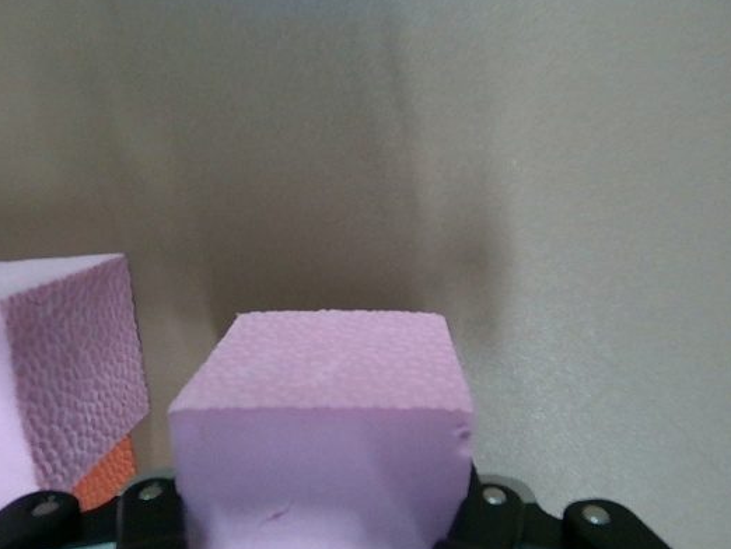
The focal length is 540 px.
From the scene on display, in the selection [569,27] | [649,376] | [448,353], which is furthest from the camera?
[649,376]

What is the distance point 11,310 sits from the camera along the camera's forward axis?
0.440 feet

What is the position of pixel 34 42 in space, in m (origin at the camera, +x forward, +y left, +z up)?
(0.175, 0.108, 0.076)

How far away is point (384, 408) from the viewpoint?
0.104m

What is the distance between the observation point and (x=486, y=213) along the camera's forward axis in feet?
0.562

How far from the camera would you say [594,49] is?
157mm

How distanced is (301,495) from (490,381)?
9.3cm

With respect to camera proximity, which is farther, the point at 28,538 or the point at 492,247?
the point at 492,247

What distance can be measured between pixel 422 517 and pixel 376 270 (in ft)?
0.280

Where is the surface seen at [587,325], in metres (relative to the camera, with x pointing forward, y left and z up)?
(0.176, -0.072, -0.017)

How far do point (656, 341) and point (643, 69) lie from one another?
0.279ft

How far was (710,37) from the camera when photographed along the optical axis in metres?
0.153

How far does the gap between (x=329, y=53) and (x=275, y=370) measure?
0.331 ft

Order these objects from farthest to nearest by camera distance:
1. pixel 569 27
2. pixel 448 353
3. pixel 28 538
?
1. pixel 569 27
2. pixel 448 353
3. pixel 28 538

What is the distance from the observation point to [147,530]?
0.325 feet

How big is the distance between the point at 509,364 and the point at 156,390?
0.125 m

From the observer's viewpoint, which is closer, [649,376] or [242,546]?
[242,546]

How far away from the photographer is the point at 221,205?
18.0cm

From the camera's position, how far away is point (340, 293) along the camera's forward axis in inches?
7.18

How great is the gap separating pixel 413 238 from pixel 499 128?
43 mm

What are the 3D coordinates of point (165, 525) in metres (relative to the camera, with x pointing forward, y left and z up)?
(0.101, 0.037, -0.046)

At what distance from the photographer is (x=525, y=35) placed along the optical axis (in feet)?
0.520

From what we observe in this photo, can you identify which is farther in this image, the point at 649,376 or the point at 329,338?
the point at 649,376
